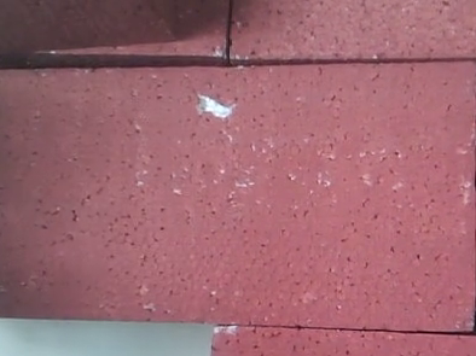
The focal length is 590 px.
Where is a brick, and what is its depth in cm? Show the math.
Location: (280, 196)
Opposite edges: (213, 69), (213, 321)
Size in pixels = 321 - 69 = 252 px
Actual size ≈ 11.5 cm
Depth = focal length * actual size / size in pixels = 590 * 11.5 / 252 = 26.9 cm
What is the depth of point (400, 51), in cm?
26.3
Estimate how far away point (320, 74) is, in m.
0.268
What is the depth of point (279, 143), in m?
0.267
